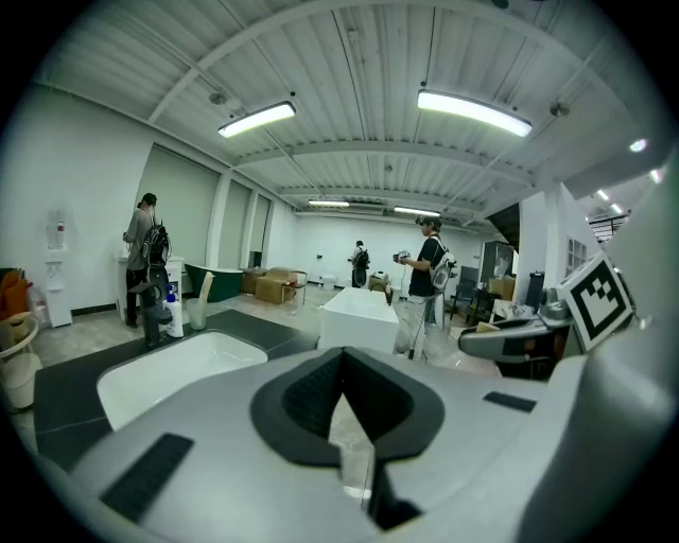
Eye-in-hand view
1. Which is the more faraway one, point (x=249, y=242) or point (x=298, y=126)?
Point (x=249, y=242).
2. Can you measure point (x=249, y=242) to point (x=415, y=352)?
3.82 meters.
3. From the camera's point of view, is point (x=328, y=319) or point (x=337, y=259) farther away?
Point (x=337, y=259).
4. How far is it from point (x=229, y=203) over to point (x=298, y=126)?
2.16 meters.
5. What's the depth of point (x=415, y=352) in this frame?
1.52 meters.
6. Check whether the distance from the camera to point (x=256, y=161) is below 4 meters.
Yes.
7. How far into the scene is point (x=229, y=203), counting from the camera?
2.84 meters.
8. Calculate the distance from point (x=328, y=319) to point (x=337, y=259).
3.09 meters.
